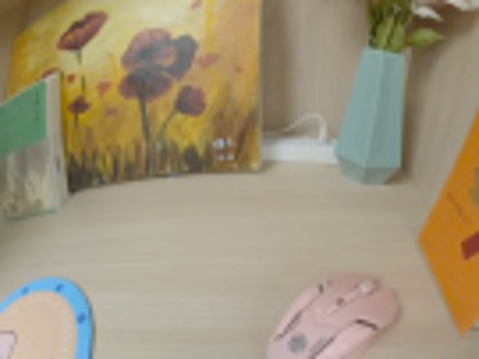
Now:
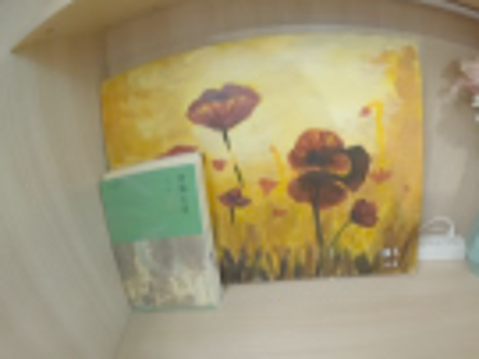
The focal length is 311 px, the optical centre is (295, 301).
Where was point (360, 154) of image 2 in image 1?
[186, 43]
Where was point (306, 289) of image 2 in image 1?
[134, 189]
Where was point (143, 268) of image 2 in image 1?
[11, 179]
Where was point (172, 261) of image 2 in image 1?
[27, 168]
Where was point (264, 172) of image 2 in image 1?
[102, 76]
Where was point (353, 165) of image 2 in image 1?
[178, 54]
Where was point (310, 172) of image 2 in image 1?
[138, 68]
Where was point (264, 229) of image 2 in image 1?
[99, 129]
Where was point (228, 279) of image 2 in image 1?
[74, 184]
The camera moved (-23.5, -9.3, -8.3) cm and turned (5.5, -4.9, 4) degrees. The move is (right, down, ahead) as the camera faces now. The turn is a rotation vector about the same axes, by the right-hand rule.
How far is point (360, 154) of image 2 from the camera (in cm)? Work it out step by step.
Match in image 1: (186, 43)
Lens distortion: too large to triangulate
Depth ≈ 40.9 cm
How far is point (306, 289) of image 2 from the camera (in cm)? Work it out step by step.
Match in image 1: (134, 189)
Lens distortion: too large to triangulate
Depth ≈ 51.7 cm
